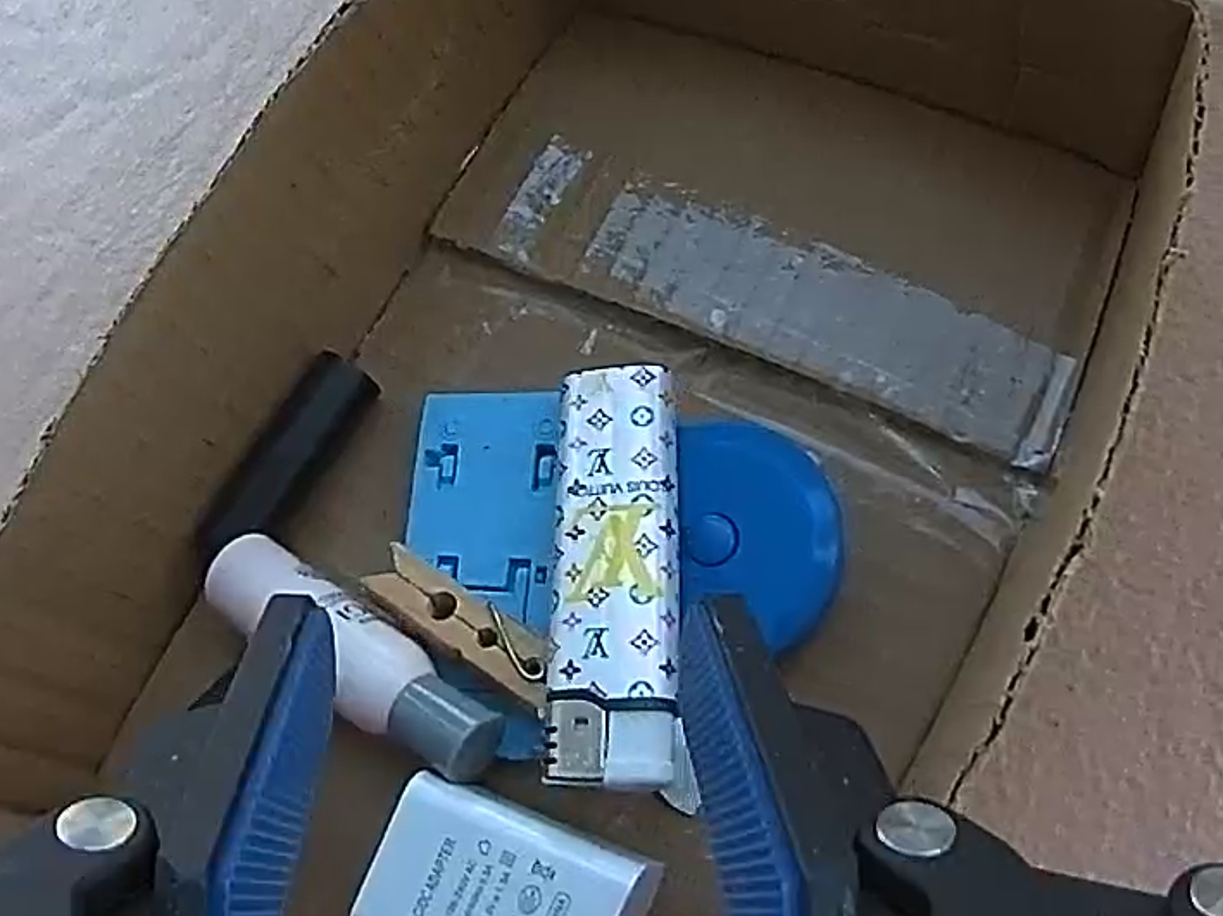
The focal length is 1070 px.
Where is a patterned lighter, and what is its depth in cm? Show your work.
Location: (618, 566)
Edge pixels: (551, 578), (680, 578)
Span in the image = 680 - 551 = 129 px
Real span ~ 2.3 cm
Distance from the camera = focal length * real span / span in the image = 1070 * 2.3 / 129 = 19.1 cm
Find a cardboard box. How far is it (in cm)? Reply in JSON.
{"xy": [221, 254], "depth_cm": 21.8}
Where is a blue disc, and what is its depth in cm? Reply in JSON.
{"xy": [765, 530], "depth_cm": 19.3}
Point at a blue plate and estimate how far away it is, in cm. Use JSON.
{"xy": [471, 489], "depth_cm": 22.1}
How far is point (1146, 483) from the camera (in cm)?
18.8
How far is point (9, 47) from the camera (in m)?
0.373
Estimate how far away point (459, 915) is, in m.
0.167
